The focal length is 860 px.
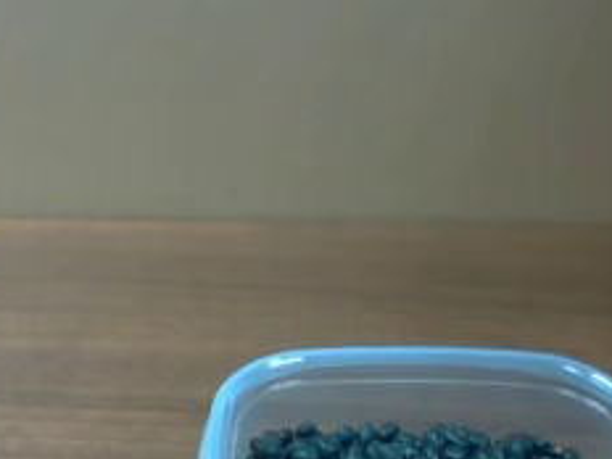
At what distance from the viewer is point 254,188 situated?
632mm

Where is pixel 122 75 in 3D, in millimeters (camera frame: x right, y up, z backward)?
(-129, 108, -592)

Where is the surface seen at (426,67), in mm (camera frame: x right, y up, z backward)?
(81, 112, -597)

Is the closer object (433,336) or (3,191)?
(433,336)

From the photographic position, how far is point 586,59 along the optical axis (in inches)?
23.58

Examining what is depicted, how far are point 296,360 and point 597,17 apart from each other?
0.373m

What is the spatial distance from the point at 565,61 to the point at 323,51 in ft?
0.546

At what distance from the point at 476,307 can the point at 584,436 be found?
19.9 centimetres

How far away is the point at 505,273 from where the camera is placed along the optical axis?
57.2 cm

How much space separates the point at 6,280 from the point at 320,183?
0.232 meters

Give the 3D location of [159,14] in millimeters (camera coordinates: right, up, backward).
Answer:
(-100, 146, -575)

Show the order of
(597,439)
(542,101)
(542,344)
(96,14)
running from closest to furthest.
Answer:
(597,439), (542,344), (96,14), (542,101)

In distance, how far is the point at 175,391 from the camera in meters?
0.441

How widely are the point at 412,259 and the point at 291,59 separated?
0.527ft

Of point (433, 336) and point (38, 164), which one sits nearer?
point (433, 336)

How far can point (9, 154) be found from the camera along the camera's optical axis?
61.5 centimetres

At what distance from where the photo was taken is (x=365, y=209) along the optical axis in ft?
2.106

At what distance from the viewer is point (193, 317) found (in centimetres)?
50.9

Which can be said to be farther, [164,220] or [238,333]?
[164,220]

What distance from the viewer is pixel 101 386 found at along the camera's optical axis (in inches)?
17.36

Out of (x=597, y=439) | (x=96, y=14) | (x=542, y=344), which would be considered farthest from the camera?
(x=96, y=14)

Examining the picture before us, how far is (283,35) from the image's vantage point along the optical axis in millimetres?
584

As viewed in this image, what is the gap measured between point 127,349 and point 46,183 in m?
0.205
